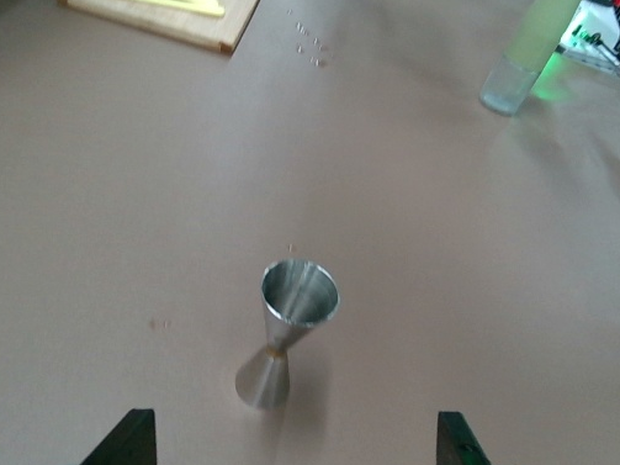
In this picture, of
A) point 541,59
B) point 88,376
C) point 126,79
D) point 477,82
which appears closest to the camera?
point 88,376

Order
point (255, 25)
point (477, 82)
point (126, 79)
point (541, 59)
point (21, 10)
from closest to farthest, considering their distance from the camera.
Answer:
point (126, 79) → point (21, 10) → point (541, 59) → point (255, 25) → point (477, 82)

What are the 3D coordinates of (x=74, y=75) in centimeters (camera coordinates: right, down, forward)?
(-27.2, -18.1, 56.1)

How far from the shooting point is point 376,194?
55.5 cm

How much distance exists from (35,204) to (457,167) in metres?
0.497

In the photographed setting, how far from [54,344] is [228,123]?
0.323 metres

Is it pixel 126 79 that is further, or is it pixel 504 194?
pixel 504 194

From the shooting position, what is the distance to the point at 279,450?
1.075ft

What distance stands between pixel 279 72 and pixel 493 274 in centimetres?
41.2

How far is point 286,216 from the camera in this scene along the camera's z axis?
0.491 metres

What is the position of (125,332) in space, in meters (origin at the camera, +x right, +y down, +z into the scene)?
(-0.138, 0.075, 0.360)

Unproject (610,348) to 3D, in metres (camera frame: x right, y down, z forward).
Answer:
(0.313, 0.121, 0.479)

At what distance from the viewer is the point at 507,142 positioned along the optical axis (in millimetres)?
734

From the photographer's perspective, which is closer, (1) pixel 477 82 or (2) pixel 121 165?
(2) pixel 121 165

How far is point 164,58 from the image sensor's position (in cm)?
63.8

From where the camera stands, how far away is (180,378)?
0.347 metres

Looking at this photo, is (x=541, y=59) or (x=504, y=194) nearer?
(x=504, y=194)

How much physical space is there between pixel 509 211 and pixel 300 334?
1.392ft

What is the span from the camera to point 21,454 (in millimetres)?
289

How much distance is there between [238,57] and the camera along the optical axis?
69.1 centimetres

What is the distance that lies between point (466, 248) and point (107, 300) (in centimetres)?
36.9

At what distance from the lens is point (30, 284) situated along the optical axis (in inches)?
14.45

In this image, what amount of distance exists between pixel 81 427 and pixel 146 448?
19.8cm
